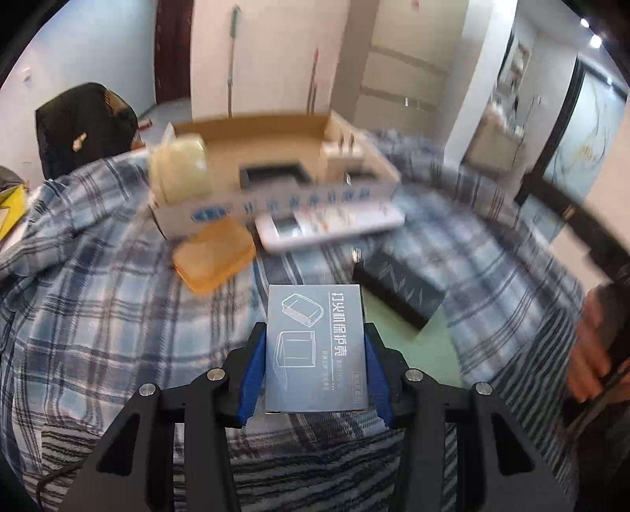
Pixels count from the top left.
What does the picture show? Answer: A black gripper with blue pads is around a grey-blue printed box, above a plaid cloth with several small items and a shallow cardboard box on it.
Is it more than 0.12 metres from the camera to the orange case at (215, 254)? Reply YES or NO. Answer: YES
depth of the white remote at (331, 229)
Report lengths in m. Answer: 0.200 metres
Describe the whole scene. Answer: A black gripper with blue pads reaches over a blue and white plaid cloth, with a grey-blue printed box between its jaws. Behind it are a white remote, an orange-brown object, a black box, a green flat item and a shallow cardboard box with more things in it. The blurry background shows a room with pale walls, and a hand is visible at the right near another black device.
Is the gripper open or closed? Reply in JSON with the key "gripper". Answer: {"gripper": "closed on a grey-blue printed box, jaws held apart by it"}
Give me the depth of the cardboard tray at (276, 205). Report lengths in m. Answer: 0.199 metres
